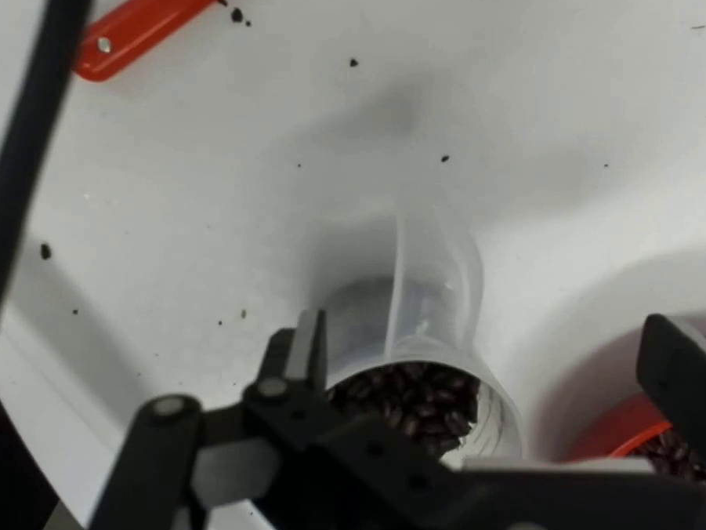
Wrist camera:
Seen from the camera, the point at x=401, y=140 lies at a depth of 24 centimetres.
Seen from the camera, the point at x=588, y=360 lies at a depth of 28 centimetres.
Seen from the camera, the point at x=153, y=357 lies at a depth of 27 centimetres.
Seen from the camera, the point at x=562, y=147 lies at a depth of 24 centimetres.
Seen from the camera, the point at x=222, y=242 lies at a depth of 25 centimetres.
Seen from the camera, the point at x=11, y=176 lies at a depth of 23 centimetres.
